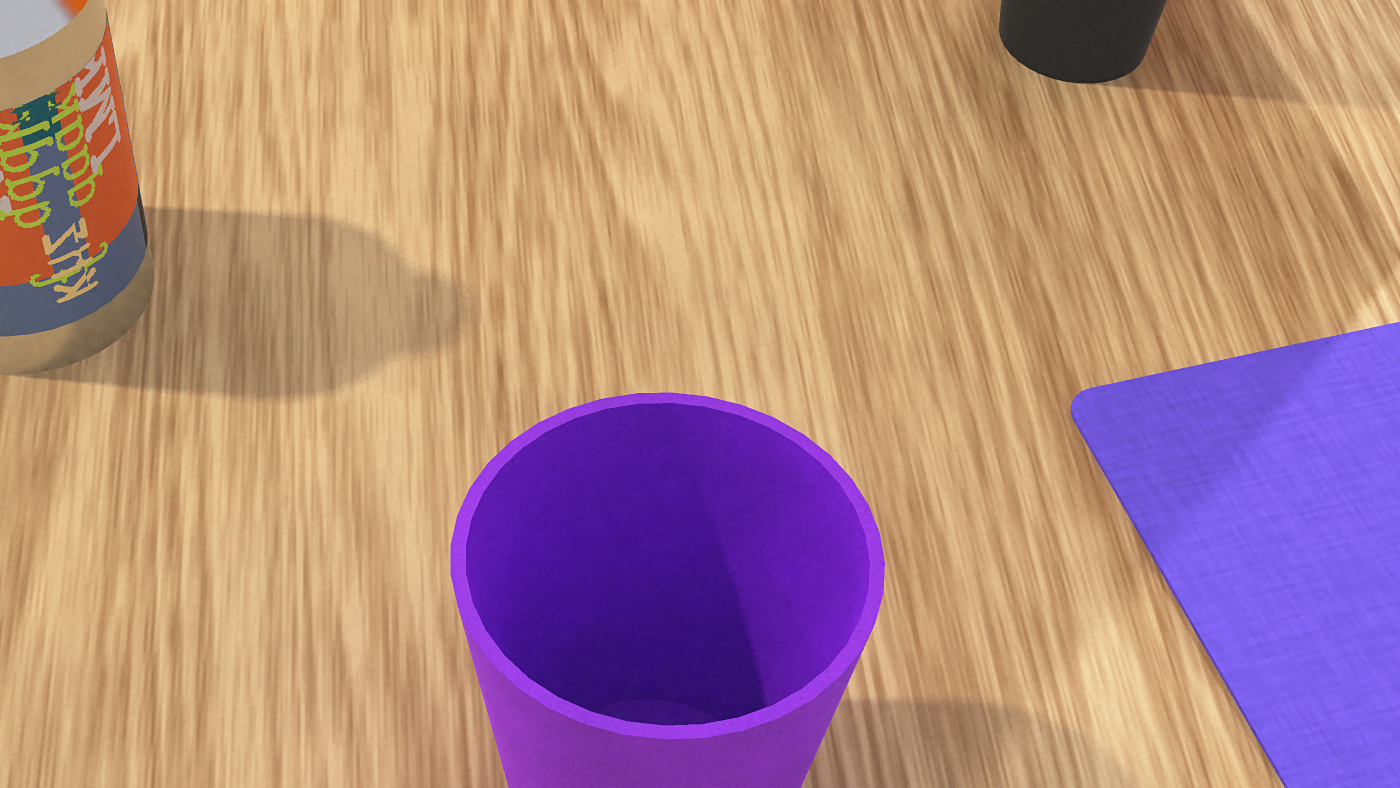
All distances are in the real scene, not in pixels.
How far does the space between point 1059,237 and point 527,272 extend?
0.518 ft

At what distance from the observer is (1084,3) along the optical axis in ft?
2.144

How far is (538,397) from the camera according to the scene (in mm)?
578

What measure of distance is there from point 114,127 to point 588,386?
0.463 feet

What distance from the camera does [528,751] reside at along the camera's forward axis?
423 millimetres

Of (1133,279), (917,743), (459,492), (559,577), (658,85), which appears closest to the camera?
(559,577)

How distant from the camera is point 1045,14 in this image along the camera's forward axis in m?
0.663

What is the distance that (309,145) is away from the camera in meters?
0.640

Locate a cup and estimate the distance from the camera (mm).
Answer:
[664,595], 487 mm

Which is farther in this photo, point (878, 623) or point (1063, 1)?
point (1063, 1)

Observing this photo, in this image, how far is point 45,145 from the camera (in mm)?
522

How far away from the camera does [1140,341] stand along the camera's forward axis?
60.5cm

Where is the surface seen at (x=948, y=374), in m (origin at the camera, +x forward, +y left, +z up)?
(0.592, -0.069, 0.005)

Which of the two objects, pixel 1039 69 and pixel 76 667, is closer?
pixel 76 667

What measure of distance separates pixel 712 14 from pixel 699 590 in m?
0.268

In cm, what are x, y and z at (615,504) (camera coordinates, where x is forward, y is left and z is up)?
(46.7, 1.9, -2.4)

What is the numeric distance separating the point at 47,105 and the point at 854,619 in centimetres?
23.7

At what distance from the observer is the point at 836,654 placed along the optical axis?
0.442 m
